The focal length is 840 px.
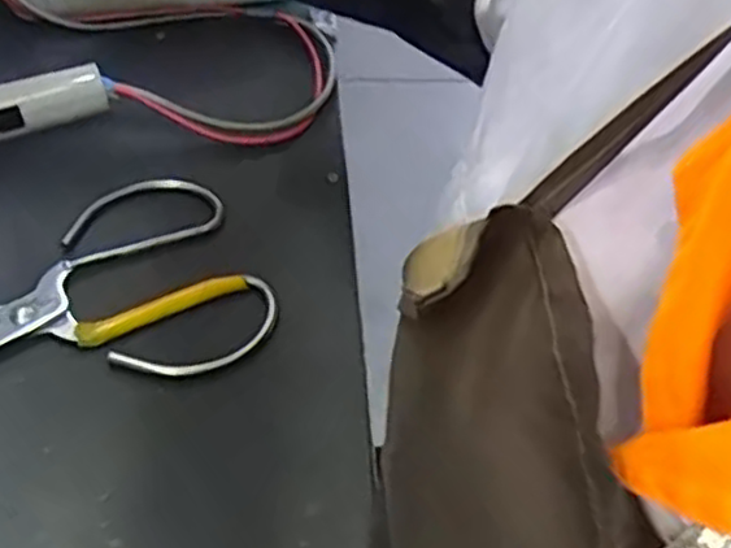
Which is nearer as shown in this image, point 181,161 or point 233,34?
point 181,161

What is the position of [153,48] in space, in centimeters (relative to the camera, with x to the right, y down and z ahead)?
(-14.1, -15.0, 54.1)

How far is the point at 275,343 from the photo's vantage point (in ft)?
1.39

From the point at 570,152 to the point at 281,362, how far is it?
0.23 metres

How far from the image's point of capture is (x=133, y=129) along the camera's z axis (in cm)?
48.1

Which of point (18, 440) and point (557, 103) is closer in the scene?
point (557, 103)

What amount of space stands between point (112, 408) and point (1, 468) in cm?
5.6

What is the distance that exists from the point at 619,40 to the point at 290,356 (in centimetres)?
24.3

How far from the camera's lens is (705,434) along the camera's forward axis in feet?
0.54

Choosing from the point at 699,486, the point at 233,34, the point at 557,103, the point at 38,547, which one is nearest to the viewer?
the point at 699,486

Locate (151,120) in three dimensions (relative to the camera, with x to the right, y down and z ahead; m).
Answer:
(-0.128, -0.091, 0.485)

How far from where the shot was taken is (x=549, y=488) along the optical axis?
0.648ft

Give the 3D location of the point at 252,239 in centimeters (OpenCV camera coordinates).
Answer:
(-6.4, -1.9, 46.5)

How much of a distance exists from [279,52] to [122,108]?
0.13 metres

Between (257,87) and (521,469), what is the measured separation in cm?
40.4

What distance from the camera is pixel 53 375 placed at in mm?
392

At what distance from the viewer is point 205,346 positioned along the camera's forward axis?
411 millimetres

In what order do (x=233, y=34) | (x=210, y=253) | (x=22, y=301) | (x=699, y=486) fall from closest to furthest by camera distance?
(x=699, y=486) → (x=22, y=301) → (x=210, y=253) → (x=233, y=34)

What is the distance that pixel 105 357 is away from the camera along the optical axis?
40.2 centimetres

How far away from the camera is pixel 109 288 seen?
0.44 meters

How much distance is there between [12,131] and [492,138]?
309mm

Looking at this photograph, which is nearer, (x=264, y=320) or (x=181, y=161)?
(x=264, y=320)

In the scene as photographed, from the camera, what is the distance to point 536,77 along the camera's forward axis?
251mm
